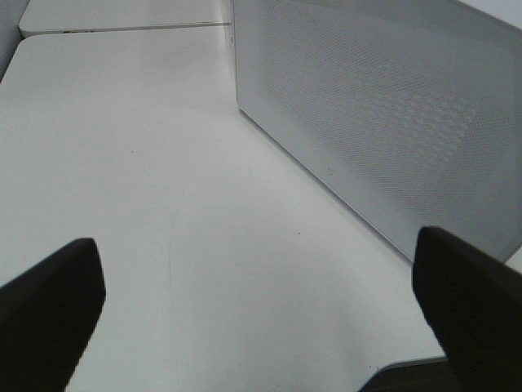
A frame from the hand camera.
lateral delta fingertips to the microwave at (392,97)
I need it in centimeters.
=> About 11.0 cm right.
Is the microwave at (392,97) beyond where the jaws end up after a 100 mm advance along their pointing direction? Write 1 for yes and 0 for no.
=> 1
